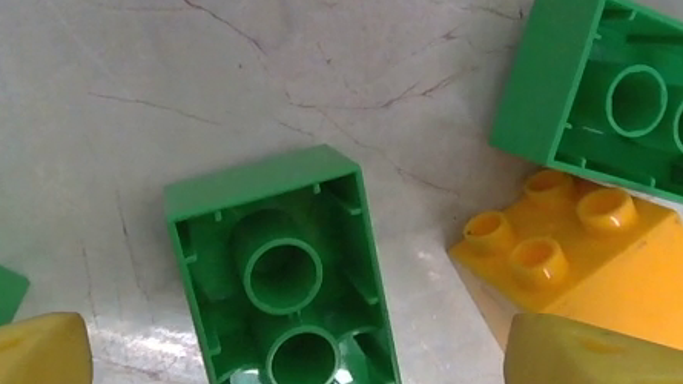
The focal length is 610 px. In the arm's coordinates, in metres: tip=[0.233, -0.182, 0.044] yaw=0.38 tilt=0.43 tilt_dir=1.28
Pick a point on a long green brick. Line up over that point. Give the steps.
Long green brick: at (290, 309)
Going straight down, the gripper lands at: (287, 328)
Error right in the image ≈ 0.001 m
Error up in the image ≈ 0.003 m
Image right, in the arm's axes = (cos(yaw), sin(yaw)) = (cos(0.38), sin(0.38)) = (0.929, 0.371)
Image up, in the arm's axes = (-sin(yaw), cos(yaw)) = (-0.371, 0.929)
Move = error right · image right + error up · image up = 0.001 · (0.929, 0.371) + 0.003 · (-0.371, 0.929) = (0.000, 0.003) m
Target = tip + move = (0.233, -0.182) + (0.000, 0.003) = (0.233, -0.179) m
Distance to move = √(0.000² + 0.003²) = 0.003 m
Lined up to begin with (within 0.02 m)? 0.003 < 0.02, so yes
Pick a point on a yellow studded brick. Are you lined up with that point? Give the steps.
Yellow studded brick: at (587, 263)
Going straight down, the gripper lands at: (287, 328)
Error right in the image ≈ 0.051 m
Error up in the image ≈ 0.009 m
Image right, in the arm's axes = (cos(yaw), sin(yaw)) = (cos(0.38), sin(0.38)) = (0.929, 0.371)
Image up, in the arm's axes = (-sin(yaw), cos(yaw)) = (-0.371, 0.929)
Move = error right · image right + error up · image up = 0.051 · (0.929, 0.371) + 0.009 · (-0.371, 0.929) = (0.044, 0.027) m
Target = tip + move = (0.233, -0.182) + (0.044, 0.027) = (0.277, -0.155) m
Distance to move = √(0.044² + 0.027²) = 0.052 m
Lined up (within 0.02 m)? 0.052 ≥ 0.02, so no
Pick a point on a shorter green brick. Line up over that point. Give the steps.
Shorter green brick: at (640, 102)
Going straight down, the gripper lands at: (287, 328)
Error right in the image ≈ 0.069 m
Error up in the image ≈ 0.035 m
Image right, in the arm's axes = (cos(yaw), sin(yaw)) = (cos(0.38), sin(0.38)) = (0.929, 0.371)
Image up, in the arm's axes = (-sin(yaw), cos(yaw)) = (-0.371, 0.929)
Move = error right · image right + error up · image up = 0.069 · (0.929, 0.371) + 0.035 · (-0.371, 0.929) = (0.051, 0.058) m
Target = tip + move = (0.233, -0.182) + (0.051, 0.058) = (0.284, -0.124) m
Distance to move = √(0.051² + 0.058²) = 0.077 m
Lined up to begin with (within 0.02 m)? 0.077 ≥ 0.02, so no
